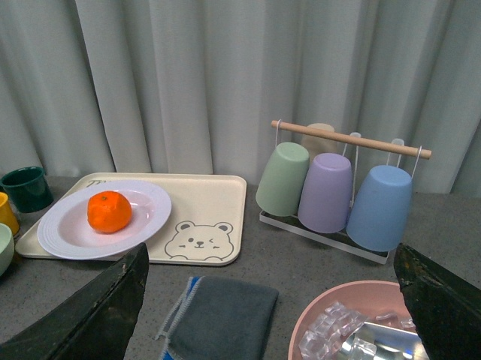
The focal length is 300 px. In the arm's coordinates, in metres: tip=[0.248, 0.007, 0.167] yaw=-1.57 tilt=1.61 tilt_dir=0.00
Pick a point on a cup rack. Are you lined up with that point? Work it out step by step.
Cup rack: pixel (340, 240)
Spot straight below the gripper: below the image
Gap right in the image ≈ 0.153 m
Gap up in the image ≈ 0.327 m
Image right, in the arm's axes = (cos(yaw), sin(yaw)) = (cos(-1.57), sin(-1.57)) = (0.001, -1.000)
Image up, in the arm's axes = (-sin(yaw), cos(yaw)) = (1.000, 0.001)
Move = gap right · image right + gap up · image up = 0.153 · (0.001, -1.000) + 0.327 · (1.000, 0.001) = (0.327, -0.153) m
Target = tip + move = (0.248, 0.007) + (0.327, -0.153) = (0.575, -0.146) m
Length of the move = √(0.327² + (-0.153)²) = 0.361 m
Lined up (within 0.02 m)? 0.361 ≥ 0.02, so no
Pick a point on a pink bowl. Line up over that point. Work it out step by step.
Pink bowl: pixel (373, 298)
Spot straight below the gripper: below the image
Gap right in the image ≈ 0.132 m
Gap up in the image ≈ 0.153 m
Image right, in the arm's axes = (cos(yaw), sin(yaw)) = (cos(-1.57), sin(-1.57)) = (0.001, -1.000)
Image up, in the arm's axes = (-sin(yaw), cos(yaw)) = (1.000, 0.001)
Move = gap right · image right + gap up · image up = 0.132 · (0.001, -1.000) + 0.153 · (1.000, 0.001) = (0.153, -0.132) m
Target = tip + move = (0.248, 0.007) + (0.153, -0.132) = (0.401, -0.125) m
Length of the move = √(0.153² + (-0.132)²) = 0.202 m
Already lined up (within 0.02 m)? 0.202 ≥ 0.02, so no
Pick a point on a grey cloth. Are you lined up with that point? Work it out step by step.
Grey cloth: pixel (219, 319)
Spot straight below the gripper: below the image
Gap right in the image ≈ -0.042 m
Gap up in the image ≈ 0.178 m
Image right, in the arm's axes = (cos(yaw), sin(yaw)) = (cos(-1.57), sin(-1.57)) = (0.001, -1.000)
Image up, in the arm's axes = (-sin(yaw), cos(yaw)) = (1.000, 0.001)
Move = gap right · image right + gap up · image up = -0.042 · (0.001, -1.000) + 0.178 · (1.000, 0.001) = (0.178, 0.042) m
Target = tip + move = (0.248, 0.007) + (0.178, 0.042) = (0.426, 0.049) m
Length of the move = √(0.178² + 0.042²) = 0.183 m
Lined up (within 0.02 m)? 0.183 ≥ 0.02, so no
